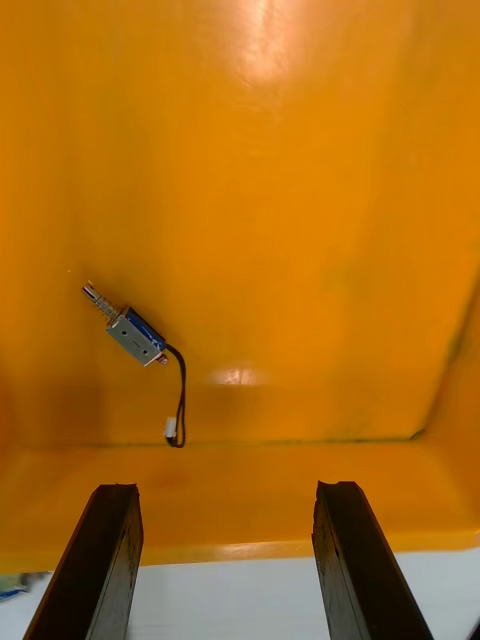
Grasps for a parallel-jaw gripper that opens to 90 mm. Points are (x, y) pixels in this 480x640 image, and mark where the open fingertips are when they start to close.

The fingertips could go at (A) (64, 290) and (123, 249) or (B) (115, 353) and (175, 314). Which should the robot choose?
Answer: B

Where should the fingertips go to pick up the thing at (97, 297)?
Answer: [[99, 336], [151, 293]]

